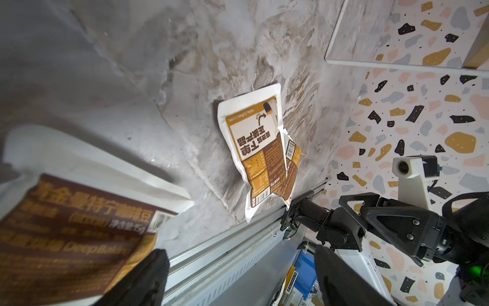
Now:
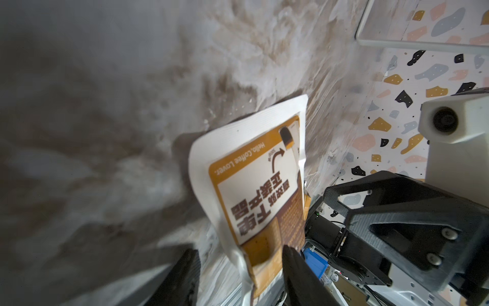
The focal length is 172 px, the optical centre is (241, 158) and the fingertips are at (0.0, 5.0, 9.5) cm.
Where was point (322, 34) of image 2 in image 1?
[304, 51]
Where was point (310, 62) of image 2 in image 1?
[298, 64]
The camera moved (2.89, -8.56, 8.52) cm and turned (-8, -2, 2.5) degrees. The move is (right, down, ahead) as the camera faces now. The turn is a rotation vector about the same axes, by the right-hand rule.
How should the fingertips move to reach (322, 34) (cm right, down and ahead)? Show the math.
Same point in image 1: (304, 51)
Lens distortion: small, but non-square pixels can throw off triangulation
Depth by eye ≈ 11.1 cm
Right of the camera ≈ 5.3 cm
Down from the camera ≈ -7.6 cm
From the fingertips = (right, down, depth) - fingertips = (5.3, -7.6, 11.1) - (0.0, 5.0, 9.5) = (5.3, -12.6, 1.6) cm
Would the fingertips close on that exact spot? no
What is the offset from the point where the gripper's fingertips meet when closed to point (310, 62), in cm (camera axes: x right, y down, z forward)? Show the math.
Same point in image 1: (298, 64)
Lens distortion: small, but non-square pixels can throw off triangulation
Depth by eye ≈ 11.5 cm
Right of the camera ≈ 4.7 cm
Down from the camera ≈ -6.1 cm
From the fingertips = (right, down, depth) - fingertips = (4.7, -6.1, 11.5) - (0.0, 5.0, 9.5) = (4.7, -11.1, 2.0) cm
Would the fingertips close on that exact spot? no
